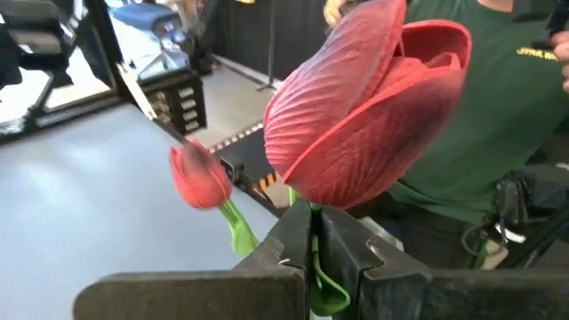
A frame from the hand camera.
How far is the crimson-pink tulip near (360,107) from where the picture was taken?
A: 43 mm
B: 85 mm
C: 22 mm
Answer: B
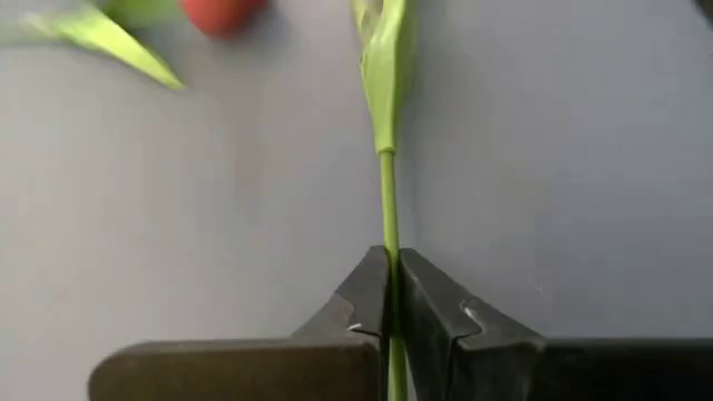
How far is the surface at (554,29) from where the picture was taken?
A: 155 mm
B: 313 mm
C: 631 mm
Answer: A
